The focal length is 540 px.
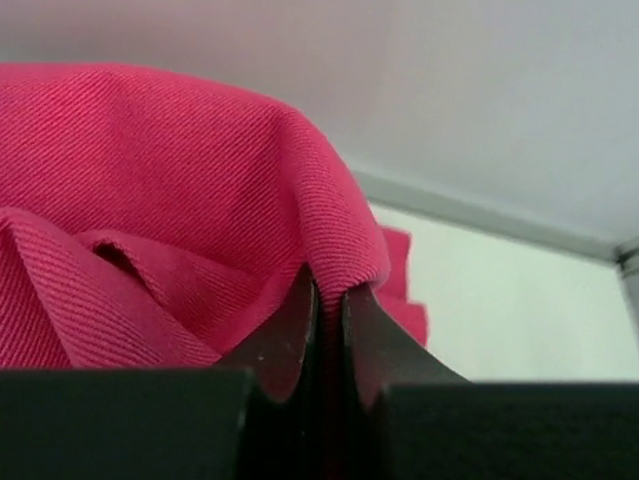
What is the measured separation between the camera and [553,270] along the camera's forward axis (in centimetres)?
48.4

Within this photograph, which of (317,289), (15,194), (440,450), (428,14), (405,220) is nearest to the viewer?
(440,450)

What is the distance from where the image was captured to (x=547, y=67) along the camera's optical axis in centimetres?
30.6

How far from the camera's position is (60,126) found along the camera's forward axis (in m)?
0.150

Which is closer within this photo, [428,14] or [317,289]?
[317,289]

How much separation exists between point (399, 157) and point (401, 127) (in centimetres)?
3.4

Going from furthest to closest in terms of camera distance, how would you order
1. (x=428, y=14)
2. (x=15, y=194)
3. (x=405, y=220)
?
(x=405, y=220) > (x=428, y=14) > (x=15, y=194)

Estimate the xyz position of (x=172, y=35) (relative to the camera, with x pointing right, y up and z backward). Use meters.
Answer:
(-0.076, 0.106, -0.277)

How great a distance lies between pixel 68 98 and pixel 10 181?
1.10 inches

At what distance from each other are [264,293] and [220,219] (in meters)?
0.026

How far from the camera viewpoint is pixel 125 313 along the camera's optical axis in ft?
0.438

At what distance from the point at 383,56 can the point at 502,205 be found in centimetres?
21.4

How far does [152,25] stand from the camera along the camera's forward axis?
27.1 centimetres

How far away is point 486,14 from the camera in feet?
0.887

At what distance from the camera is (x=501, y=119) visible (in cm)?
35.0

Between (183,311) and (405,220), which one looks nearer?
(183,311)

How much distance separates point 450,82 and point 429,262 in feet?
0.462

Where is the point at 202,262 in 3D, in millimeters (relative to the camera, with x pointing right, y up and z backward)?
(-35, -6, -163)

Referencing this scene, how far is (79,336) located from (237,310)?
0.048m

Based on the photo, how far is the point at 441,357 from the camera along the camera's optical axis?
1.222 ft

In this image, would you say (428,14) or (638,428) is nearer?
(638,428)

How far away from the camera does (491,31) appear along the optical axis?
280 mm

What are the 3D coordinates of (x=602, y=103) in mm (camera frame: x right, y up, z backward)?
(182, 88, -336)
